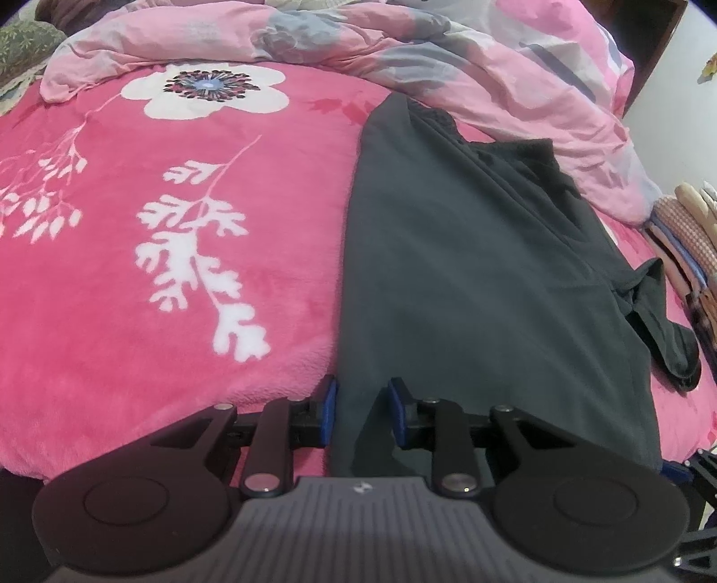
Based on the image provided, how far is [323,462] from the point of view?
0.415 feet

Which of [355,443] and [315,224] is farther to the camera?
[315,224]

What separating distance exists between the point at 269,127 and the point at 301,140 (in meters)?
0.039

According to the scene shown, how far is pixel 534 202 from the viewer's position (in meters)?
0.341

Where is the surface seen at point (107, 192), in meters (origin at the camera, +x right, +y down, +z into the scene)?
(-0.178, -0.082, 0.175)

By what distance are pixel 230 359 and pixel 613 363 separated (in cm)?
27.7

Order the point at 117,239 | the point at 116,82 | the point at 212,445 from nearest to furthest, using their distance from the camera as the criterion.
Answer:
the point at 212,445 < the point at 117,239 < the point at 116,82

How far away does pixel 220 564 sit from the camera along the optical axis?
0.038 metres

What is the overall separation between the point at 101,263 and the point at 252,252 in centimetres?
9.2

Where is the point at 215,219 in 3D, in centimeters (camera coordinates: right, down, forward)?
(-9.1, -5.7, 19.3)

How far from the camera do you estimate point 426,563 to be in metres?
0.041

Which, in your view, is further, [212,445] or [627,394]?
[627,394]

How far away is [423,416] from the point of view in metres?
0.103

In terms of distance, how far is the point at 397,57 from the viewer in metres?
0.473

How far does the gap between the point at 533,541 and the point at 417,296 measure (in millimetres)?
163

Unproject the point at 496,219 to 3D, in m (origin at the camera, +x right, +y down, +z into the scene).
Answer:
(0.131, -0.088, 0.300)

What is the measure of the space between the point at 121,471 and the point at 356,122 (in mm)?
410

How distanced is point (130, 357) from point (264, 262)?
0.092 metres

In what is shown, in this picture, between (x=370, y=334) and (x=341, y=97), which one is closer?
(x=370, y=334)

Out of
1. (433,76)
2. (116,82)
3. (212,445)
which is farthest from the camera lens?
(433,76)

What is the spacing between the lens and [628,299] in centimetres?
28.6

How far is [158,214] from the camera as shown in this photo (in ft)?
0.587

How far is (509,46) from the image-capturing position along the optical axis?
490 millimetres
